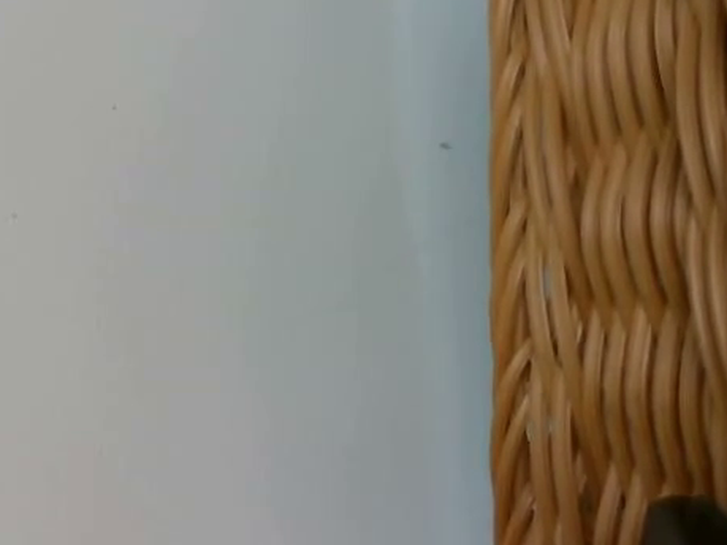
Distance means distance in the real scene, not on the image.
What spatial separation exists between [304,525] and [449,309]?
96mm

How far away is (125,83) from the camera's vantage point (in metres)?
0.290

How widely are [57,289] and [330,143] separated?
0.106 metres

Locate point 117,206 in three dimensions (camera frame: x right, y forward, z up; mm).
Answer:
(-71, 284, 19)

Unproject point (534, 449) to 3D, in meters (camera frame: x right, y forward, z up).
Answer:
(0.026, 0.145, -0.027)

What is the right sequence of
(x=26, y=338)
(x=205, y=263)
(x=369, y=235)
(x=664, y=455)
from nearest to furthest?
(x=664, y=455), (x=26, y=338), (x=205, y=263), (x=369, y=235)

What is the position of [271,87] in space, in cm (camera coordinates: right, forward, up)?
(-3.0, 32.1, 6.0)

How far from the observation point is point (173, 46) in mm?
301

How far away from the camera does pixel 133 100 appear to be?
0.291 meters

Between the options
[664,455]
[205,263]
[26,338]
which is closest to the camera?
[664,455]

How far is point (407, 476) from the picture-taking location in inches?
13.21

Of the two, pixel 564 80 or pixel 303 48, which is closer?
pixel 564 80

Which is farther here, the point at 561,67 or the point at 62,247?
the point at 62,247

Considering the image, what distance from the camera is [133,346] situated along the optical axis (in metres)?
0.281

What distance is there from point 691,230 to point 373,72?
9.55 inches

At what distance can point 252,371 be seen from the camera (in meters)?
0.303

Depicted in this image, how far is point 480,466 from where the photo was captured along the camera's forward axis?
35.6 centimetres

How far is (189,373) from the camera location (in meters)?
0.290

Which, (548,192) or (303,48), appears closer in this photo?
(548,192)

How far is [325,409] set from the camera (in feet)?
1.043

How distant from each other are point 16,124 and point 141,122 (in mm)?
36

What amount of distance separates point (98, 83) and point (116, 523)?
12.5cm

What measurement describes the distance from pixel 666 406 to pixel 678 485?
0.010 meters
